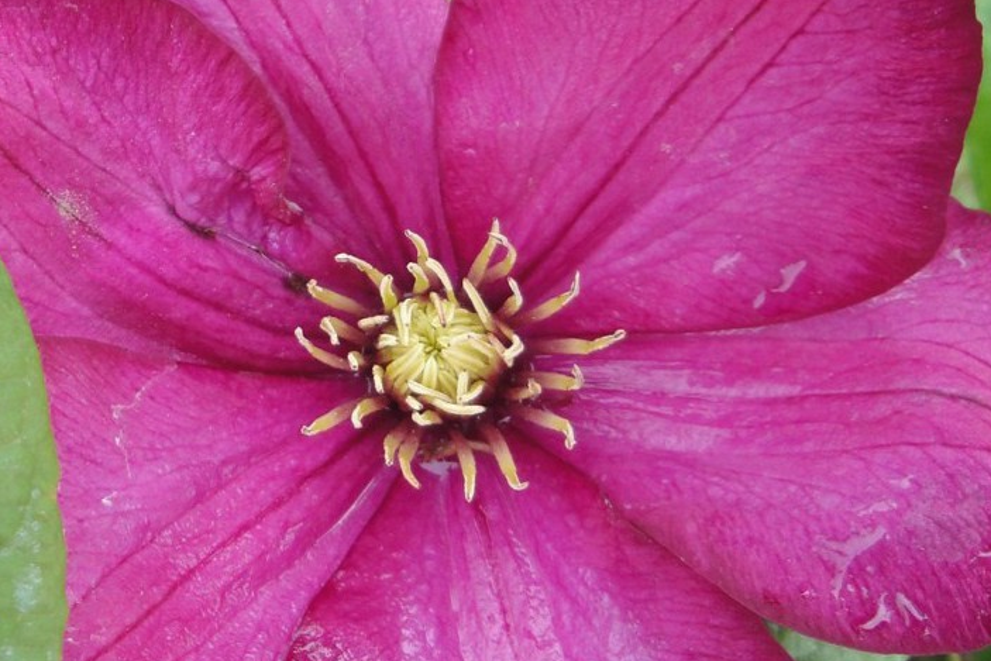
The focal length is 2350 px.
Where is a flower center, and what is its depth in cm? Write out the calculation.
Location: (448, 361)
Edge pixels: (296, 331), (578, 388)
Span in pixels = √((578 − 296)² + (388 − 331)²) = 288 px
Real span ≈ 2.8 cm
Distance from the camera = focal length × real span ÷ span in pixels = 2350 × 2.8 ÷ 288 = 22.8 cm
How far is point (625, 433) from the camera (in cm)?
22.1
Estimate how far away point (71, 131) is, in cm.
21.1
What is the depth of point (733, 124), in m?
0.213
